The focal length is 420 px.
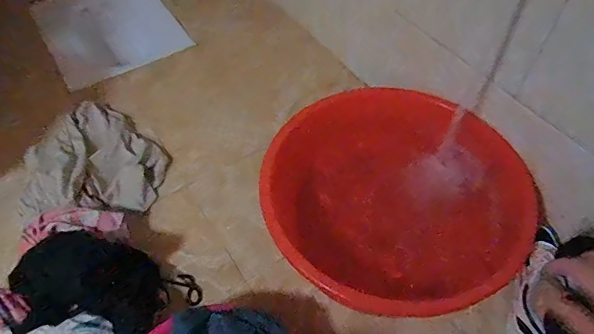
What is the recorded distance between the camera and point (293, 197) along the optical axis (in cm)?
86.1

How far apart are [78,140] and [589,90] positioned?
1.132 meters

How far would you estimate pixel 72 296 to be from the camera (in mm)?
803

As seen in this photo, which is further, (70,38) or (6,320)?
(70,38)

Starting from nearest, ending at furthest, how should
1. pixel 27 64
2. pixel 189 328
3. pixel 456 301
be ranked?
pixel 189 328
pixel 456 301
pixel 27 64

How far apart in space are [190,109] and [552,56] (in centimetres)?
91.7

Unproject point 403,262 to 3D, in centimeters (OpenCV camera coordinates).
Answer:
(21.5, 19.5, 85.3)

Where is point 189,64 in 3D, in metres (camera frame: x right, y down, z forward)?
(-0.335, -0.319, 1.310)

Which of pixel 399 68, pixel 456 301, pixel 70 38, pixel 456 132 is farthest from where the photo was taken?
pixel 70 38

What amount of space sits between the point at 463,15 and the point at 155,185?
79.5 centimetres

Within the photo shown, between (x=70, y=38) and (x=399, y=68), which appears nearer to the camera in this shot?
(x=399, y=68)

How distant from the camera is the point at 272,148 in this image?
0.900 meters

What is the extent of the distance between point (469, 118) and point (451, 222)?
0.238 m

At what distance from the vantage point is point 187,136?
1.209 metres

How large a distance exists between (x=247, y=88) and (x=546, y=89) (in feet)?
2.632

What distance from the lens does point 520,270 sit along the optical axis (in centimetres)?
81.8

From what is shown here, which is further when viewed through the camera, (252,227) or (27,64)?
(27,64)

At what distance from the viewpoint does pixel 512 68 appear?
0.827 meters

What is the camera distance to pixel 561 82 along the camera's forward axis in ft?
2.529

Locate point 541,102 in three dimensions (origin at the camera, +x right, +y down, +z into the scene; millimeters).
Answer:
(475, -125, 815)

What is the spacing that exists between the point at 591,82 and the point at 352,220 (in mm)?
497

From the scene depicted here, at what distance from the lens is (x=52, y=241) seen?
839 millimetres

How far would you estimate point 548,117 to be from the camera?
81.7 centimetres
